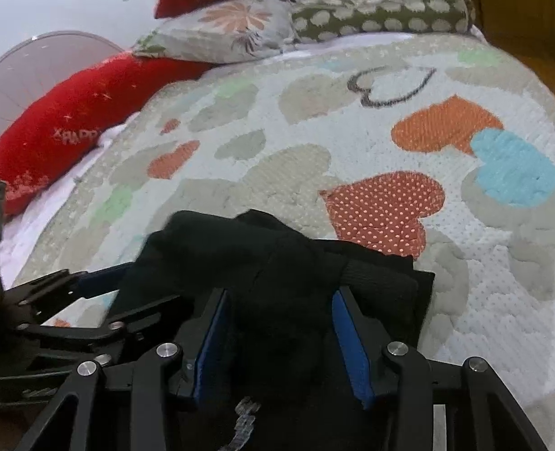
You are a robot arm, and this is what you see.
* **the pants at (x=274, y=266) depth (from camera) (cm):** 14.1
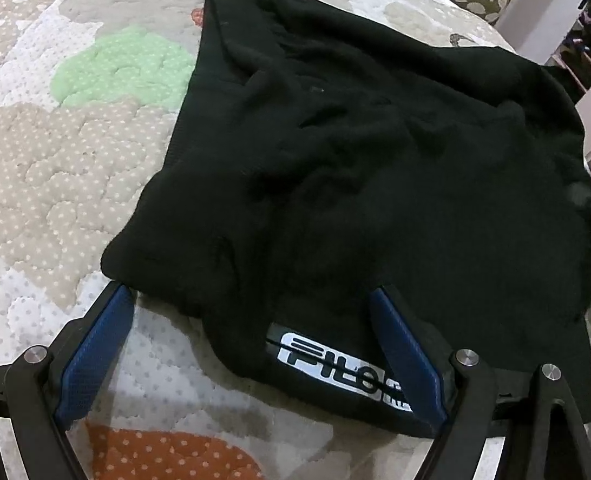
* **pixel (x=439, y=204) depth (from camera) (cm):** 15.7
